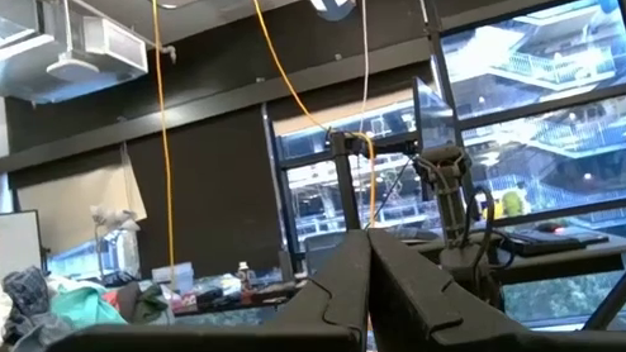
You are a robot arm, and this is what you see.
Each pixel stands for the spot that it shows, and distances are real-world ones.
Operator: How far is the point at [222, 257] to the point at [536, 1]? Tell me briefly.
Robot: Best guess: 3.01 meters.
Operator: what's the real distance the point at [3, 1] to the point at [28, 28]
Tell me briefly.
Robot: Estimated: 0.21 meters.
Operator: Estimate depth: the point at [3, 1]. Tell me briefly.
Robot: About 2.62 meters from the camera.
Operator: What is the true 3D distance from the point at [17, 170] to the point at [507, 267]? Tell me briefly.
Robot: Straight line: 4.24 meters.
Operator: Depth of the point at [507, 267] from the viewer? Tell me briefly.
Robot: The depth is 1.02 meters.
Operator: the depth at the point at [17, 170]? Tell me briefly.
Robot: Close to 3.78 meters.
